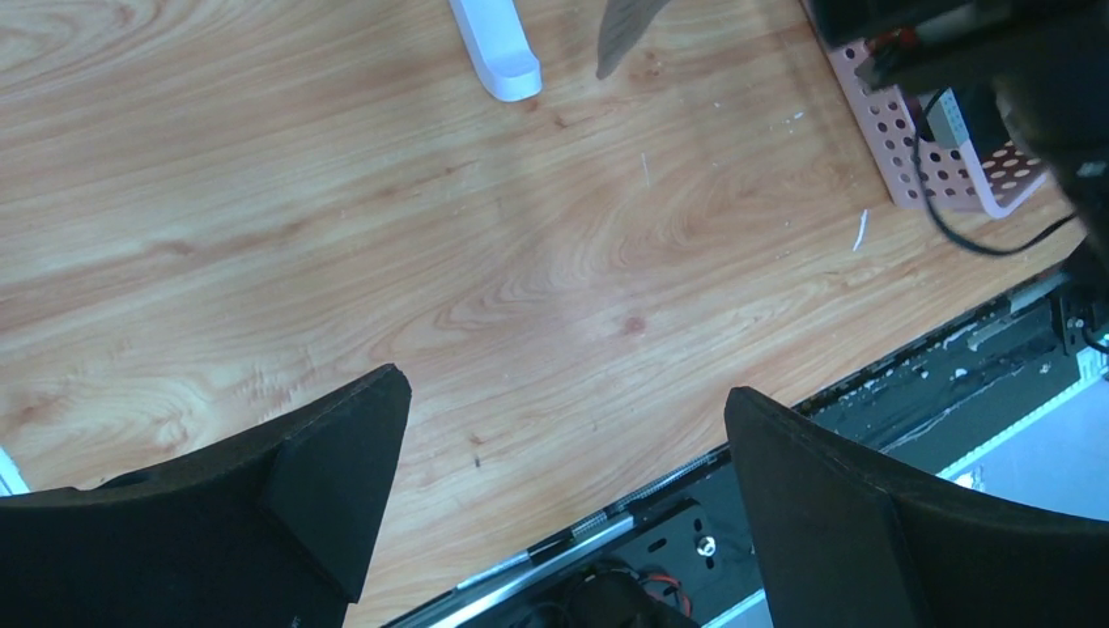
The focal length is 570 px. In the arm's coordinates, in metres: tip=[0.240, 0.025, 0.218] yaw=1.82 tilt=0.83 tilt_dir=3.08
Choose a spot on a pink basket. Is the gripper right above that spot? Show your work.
Pink basket: at (972, 183)
Spot straight below the gripper: (456, 318)
Gap right in the picture: about 0.331 m
Gap up in the picture: about 0.092 m
Picture right, in the arm's axes = (cos(yaw), sin(yaw)) = (cos(1.82), sin(1.82)) = (-0.247, 0.969)
Picture up, in the arm's axes = (-sin(yaw), cos(yaw)) = (-0.969, -0.247)
Move = gap right * picture right + gap up * picture up = 0.331 * (-0.247, 0.969) + 0.092 * (-0.969, -0.247) = (-0.171, 0.298) m
Target = tip + move = (0.240, 0.025) + (-0.171, 0.298) = (0.069, 0.323) m
Length of the move = sqrt((-0.171)^2 + 0.298^2) = 0.344 m
Lined up (within 0.02 m)? 0.344 >= 0.02, so no
